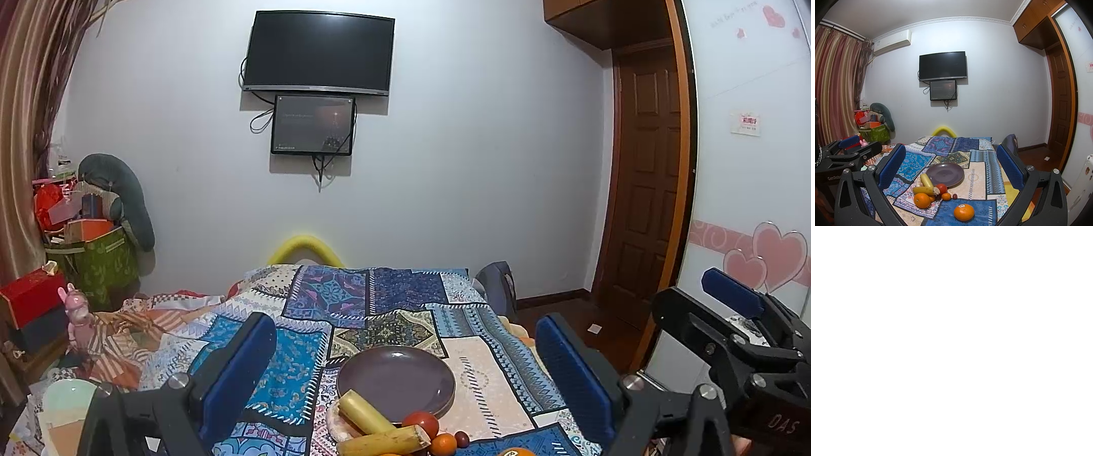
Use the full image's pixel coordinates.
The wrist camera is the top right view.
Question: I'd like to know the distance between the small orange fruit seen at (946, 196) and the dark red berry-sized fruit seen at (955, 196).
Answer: ~0.04 m

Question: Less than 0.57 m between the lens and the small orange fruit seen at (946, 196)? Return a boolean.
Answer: true

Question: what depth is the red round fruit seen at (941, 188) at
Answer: ~0.34 m

